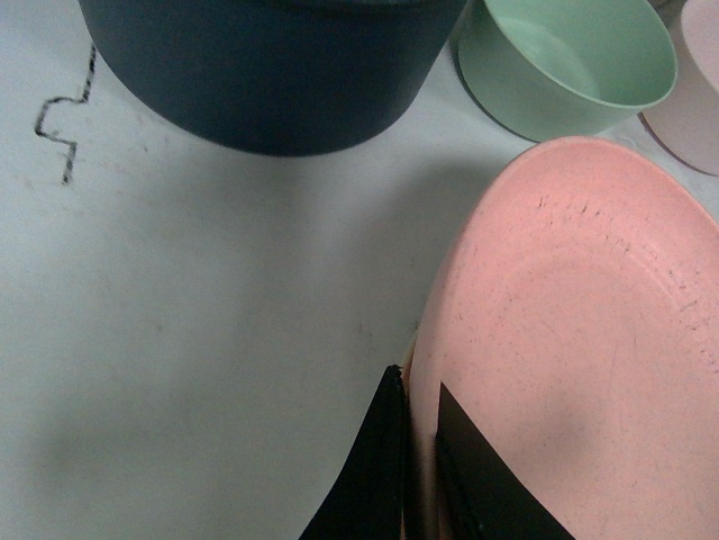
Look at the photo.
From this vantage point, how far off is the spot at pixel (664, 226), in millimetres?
184 mm

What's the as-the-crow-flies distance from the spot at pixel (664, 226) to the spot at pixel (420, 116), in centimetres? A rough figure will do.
12 cm

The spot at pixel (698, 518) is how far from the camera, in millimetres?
158 mm

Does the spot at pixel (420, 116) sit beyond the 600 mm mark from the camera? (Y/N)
N

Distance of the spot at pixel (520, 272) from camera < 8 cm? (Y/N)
N

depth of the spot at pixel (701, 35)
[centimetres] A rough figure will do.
30 cm

